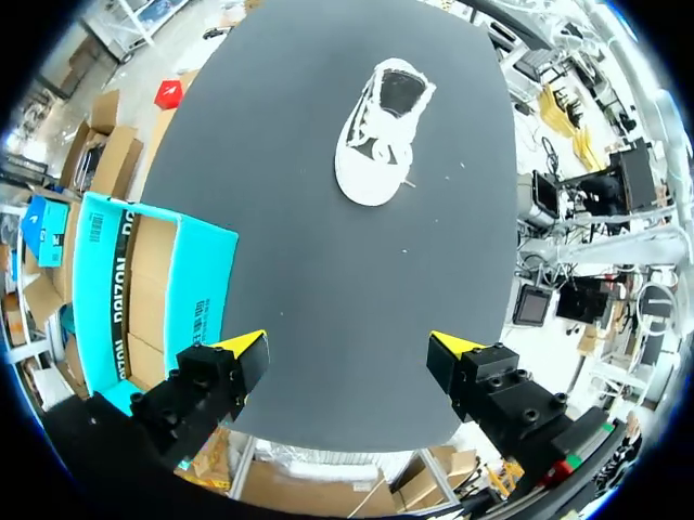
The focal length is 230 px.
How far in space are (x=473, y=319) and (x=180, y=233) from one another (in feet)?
1.364

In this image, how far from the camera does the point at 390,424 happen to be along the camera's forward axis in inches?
12.64

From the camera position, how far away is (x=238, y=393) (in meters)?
0.069

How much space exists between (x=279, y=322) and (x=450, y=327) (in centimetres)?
26.4

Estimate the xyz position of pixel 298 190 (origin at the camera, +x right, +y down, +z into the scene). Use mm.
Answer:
(-70, -90, 307)

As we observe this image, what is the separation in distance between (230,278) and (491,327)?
441mm

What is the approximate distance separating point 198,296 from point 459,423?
512 mm

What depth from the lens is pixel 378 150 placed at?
247mm

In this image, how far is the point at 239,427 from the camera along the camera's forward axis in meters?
0.290

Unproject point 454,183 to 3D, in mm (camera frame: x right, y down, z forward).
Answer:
(172, -116, 333)

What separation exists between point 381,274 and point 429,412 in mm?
282

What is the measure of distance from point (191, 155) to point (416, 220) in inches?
14.96

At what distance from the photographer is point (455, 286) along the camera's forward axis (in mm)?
332

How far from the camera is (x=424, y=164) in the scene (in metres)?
0.327

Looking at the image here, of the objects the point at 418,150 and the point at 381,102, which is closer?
the point at 381,102

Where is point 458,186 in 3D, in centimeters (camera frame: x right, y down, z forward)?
(17.8, -11.1, 33.3)

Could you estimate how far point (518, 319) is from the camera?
81.8 cm

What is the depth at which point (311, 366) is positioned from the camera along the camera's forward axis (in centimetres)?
30.7

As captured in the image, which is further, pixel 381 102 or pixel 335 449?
pixel 335 449

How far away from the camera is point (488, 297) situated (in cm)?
34.0

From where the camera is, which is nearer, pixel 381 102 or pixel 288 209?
pixel 381 102
